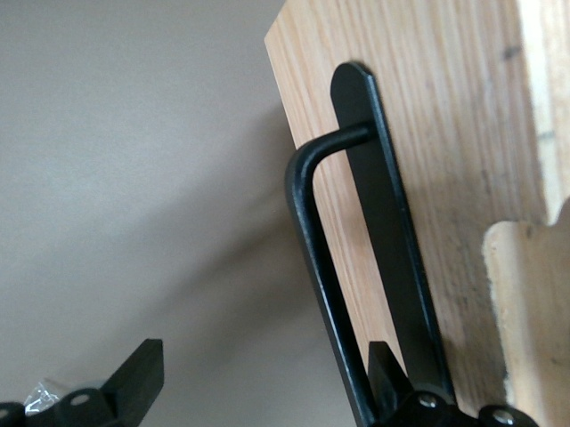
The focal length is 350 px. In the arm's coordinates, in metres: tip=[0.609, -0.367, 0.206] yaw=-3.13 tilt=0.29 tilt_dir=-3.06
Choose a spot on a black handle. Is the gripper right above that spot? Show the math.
Black handle: at (324, 258)
Where the gripper would land: (218, 241)
Gap right in the picture ≈ 0.013 m
Gap up in the picture ≈ 0.045 m (measured parallel to the ground, though from here the point appears below the landing spot)
Picture right, in the arm's axes = (cos(yaw), sin(yaw)) = (cos(-3.13), sin(-3.13)) = (-1.000, -0.012)
Picture up, in the arm's axes = (-sin(yaw), cos(yaw)) = (0.012, -1.000)
Move = gap right · picture right + gap up · picture up = 0.013 · (-1.000, -0.012) + 0.045 · (0.012, -1.000) = (-0.012, -0.045) m
Target = tip + move = (0.609, -0.367) + (-0.012, -0.045) = (0.597, -0.412) m
Length of the move = √((-0.012)² + (-0.045)²) = 0.047 m
Lined up (within 0.02 m)? 0.047 ≥ 0.02, so no
